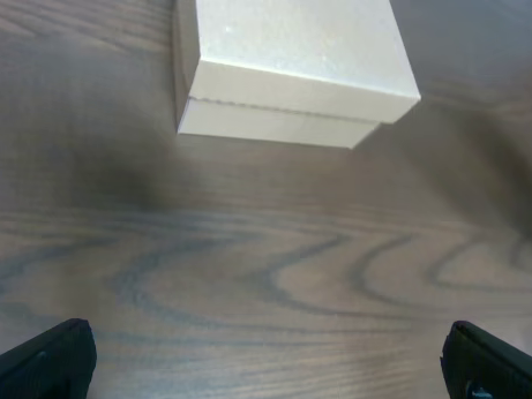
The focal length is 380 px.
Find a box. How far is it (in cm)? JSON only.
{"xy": [292, 67], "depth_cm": 27.6}
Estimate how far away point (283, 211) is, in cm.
35.1
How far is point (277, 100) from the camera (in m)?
0.305
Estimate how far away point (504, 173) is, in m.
0.503
